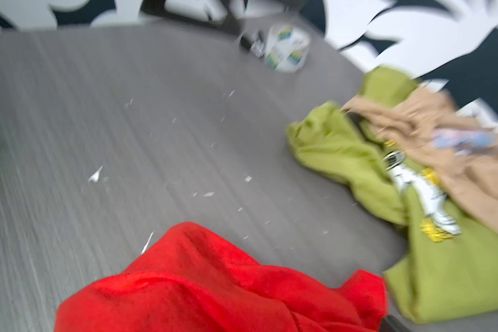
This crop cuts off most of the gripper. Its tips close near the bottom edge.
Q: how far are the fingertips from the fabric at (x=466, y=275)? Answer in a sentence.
Distance is 11.0 inches.
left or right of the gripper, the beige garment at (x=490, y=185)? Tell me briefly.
From what I can see, right.
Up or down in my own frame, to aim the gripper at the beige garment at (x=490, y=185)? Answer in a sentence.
Move the gripper down.
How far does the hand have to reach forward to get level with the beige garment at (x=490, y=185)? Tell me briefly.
10.6 inches ahead.
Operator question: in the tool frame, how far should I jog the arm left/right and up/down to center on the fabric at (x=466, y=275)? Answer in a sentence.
It's 8.6 inches right and 4.3 inches down in the gripper's frame.
